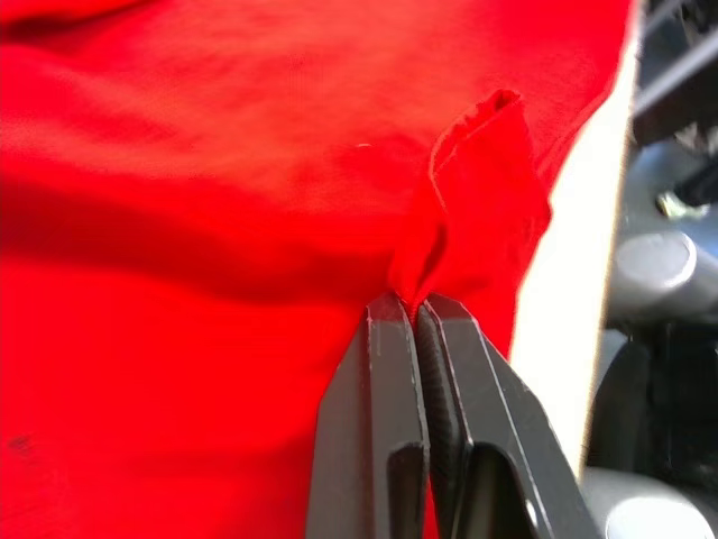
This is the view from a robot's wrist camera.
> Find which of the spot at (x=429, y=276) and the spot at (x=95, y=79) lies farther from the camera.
spot at (x=95, y=79)
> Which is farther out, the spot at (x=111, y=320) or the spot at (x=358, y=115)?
spot at (x=358, y=115)
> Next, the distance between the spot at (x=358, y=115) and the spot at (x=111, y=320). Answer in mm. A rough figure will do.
96
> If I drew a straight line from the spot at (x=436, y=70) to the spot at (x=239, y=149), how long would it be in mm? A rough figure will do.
87
